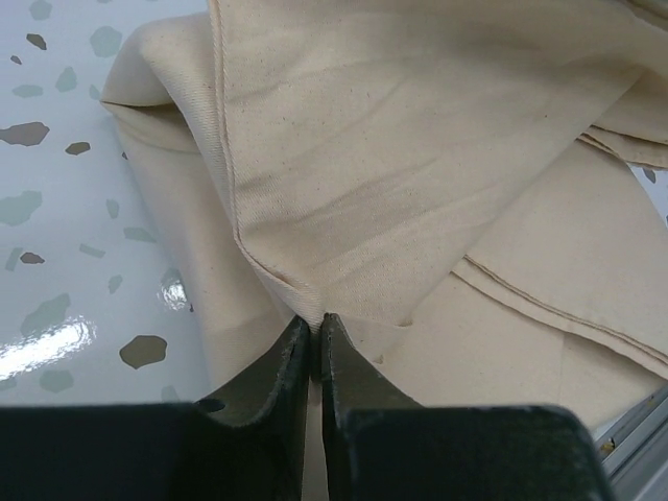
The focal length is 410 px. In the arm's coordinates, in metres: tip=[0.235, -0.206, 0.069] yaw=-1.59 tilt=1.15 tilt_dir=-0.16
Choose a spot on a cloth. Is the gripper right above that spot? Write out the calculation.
Cloth: at (326, 150)
Where the gripper would land: (286, 335)
Error right in the image: about -0.005 m, after correcting for the viewing angle (in raw pixels, the point is right of the landing spot)
Error up in the image: about 0.057 m
Image right, in the arm's axes = (cos(yaw), sin(yaw)) = (cos(-1.59), sin(-1.59)) = (-0.019, -1.000)
Image up, in the arm's axes = (-sin(yaw), cos(yaw)) = (1.000, -0.019)
Move = error right * image right + error up * image up = -0.005 * (-0.019, -1.000) + 0.057 * (1.000, -0.019) = (0.057, 0.004) m
Goal = tip + move = (0.235, -0.206) + (0.057, 0.004) = (0.292, -0.202) m
Distance to move = sqrt(0.057^2 + 0.004^2) = 0.057 m
Lined up (within 0.02 m)? 0.057 >= 0.02, so no
